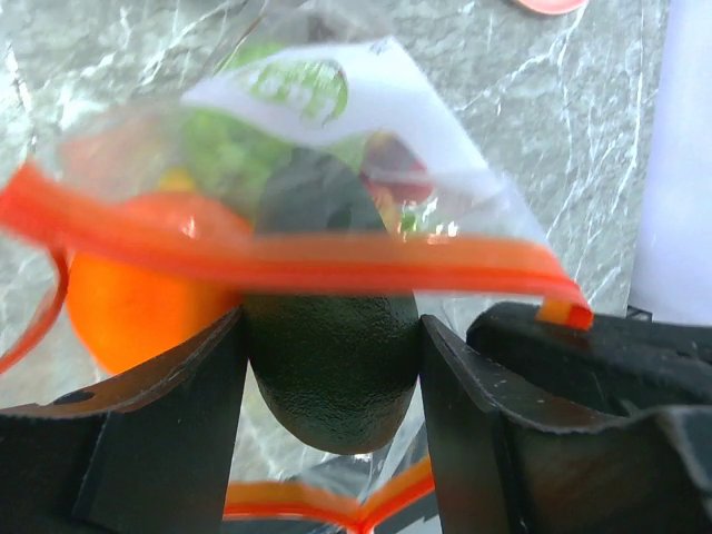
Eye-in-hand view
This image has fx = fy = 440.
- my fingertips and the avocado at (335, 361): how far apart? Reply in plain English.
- Measured from the fingertips, the avocado at (335, 361) is 1.2 in away.
